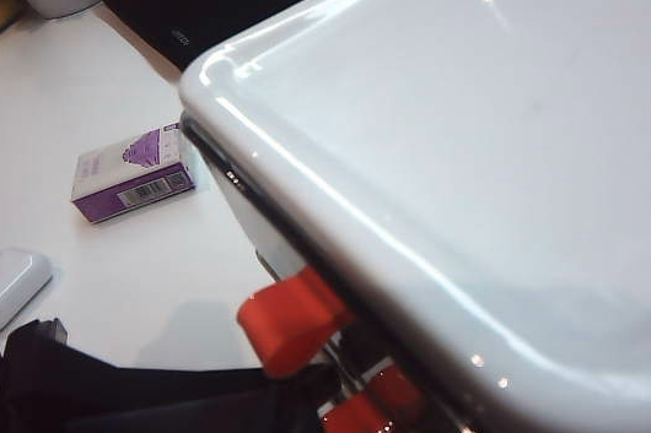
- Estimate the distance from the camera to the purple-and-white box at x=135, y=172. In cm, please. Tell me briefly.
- Depth: 36.5 centimeters.
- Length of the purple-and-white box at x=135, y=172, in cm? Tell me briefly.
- I'd put the purple-and-white box at x=135, y=172 at 7.5 centimeters.
